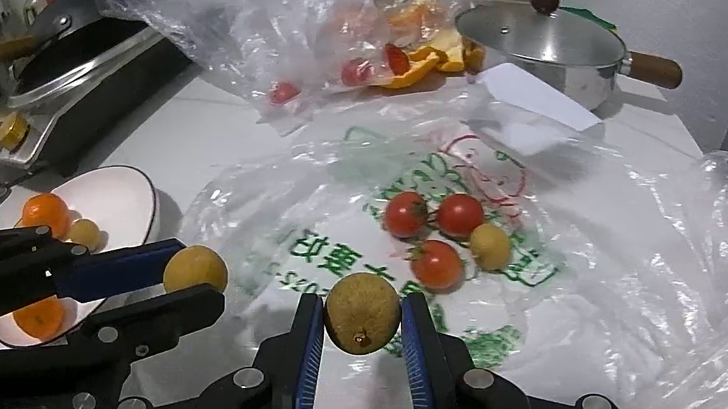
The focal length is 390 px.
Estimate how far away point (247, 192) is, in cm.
24.8
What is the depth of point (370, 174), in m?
0.258
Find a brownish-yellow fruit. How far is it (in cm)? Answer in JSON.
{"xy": [361, 311], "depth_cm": 11.6}
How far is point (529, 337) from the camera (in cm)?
17.8
